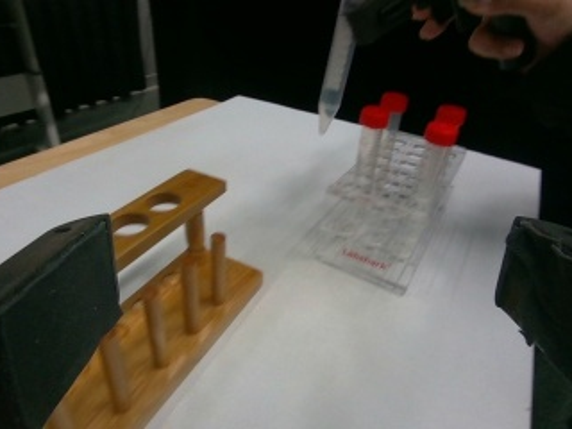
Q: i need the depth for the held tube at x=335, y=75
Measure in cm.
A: 28 cm
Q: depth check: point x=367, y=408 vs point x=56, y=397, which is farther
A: Point x=367, y=408
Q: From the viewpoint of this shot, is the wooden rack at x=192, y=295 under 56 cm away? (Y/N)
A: Y
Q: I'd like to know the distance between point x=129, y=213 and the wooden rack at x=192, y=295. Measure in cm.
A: 6 cm
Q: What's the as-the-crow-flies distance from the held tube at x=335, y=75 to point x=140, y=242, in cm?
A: 18 cm
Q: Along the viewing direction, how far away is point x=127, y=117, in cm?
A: 226 cm
